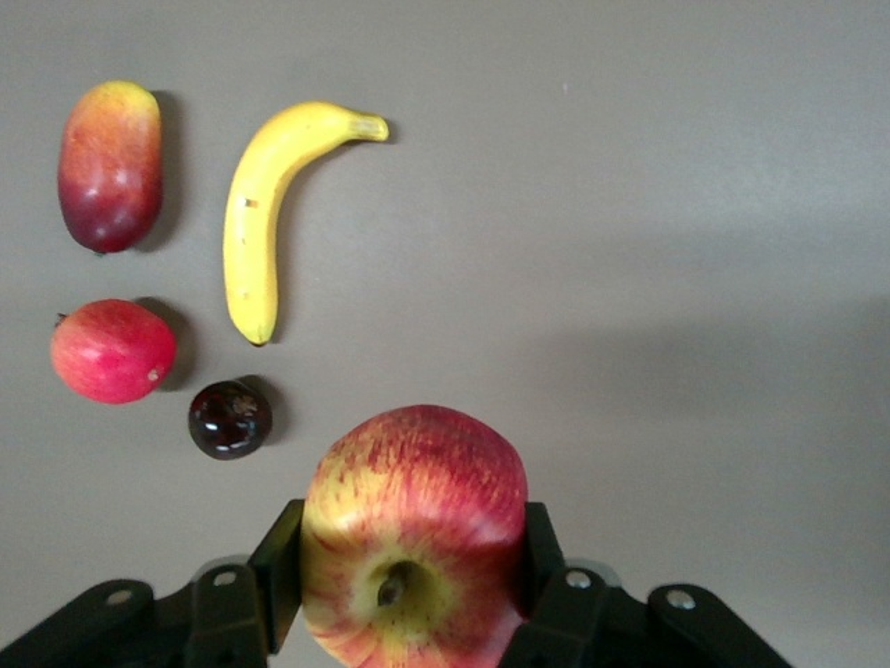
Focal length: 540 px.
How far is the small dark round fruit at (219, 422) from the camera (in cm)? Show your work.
Physical size ≈ 5.9 cm
Edge pixels: (189, 431), (269, 408)
Size in pixels = √((269 - 189)² + (431 - 408)²) = 83 px
Depth = focal length × physical size / size in pixels = 540 × 5.9 / 83 = 38.4 cm
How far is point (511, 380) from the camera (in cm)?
42.5
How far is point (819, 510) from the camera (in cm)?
42.5
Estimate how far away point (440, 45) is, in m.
0.385
